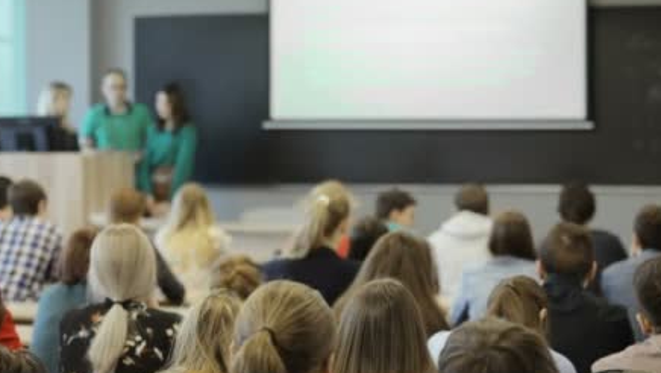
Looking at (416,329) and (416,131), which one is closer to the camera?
(416,329)

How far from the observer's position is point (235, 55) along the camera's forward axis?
9.18m

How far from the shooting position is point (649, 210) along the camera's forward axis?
191 inches

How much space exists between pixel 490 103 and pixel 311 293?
6628mm

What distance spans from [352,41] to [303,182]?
1108 mm

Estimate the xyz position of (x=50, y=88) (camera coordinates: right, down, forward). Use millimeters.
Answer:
(-1941, -678, 8493)

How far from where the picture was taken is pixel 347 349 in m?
2.71

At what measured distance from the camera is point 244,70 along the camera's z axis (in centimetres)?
918

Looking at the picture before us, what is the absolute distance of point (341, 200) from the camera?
530 cm

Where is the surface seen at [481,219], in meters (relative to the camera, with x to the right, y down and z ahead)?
(0.74, 0.16, 6.01)

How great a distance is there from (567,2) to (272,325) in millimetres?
6798

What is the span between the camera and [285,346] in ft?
7.21

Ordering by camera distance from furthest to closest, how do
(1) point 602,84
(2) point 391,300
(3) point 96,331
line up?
(1) point 602,84 → (3) point 96,331 → (2) point 391,300

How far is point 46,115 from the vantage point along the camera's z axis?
8.26 metres

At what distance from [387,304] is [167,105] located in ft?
21.1

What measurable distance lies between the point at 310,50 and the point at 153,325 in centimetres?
570

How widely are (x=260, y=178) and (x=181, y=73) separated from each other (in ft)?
3.28

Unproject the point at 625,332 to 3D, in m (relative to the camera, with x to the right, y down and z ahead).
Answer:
(0.94, 0.47, 3.93)

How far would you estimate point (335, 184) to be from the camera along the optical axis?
574 cm

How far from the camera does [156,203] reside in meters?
8.77

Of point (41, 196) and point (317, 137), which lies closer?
point (41, 196)

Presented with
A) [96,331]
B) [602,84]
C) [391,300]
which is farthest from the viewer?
[602,84]

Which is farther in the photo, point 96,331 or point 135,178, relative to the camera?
point 135,178
